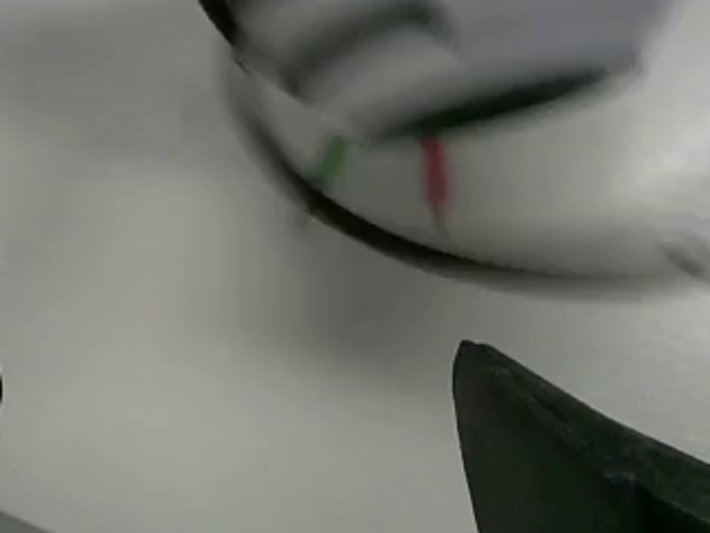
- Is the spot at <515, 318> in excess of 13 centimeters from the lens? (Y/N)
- Y
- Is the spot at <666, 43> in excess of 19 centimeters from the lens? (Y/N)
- Y
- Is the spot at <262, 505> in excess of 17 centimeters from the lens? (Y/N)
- Y
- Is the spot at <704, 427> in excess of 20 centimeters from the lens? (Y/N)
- Y
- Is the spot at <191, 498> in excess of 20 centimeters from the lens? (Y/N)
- Y
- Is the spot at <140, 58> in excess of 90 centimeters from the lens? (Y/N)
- N
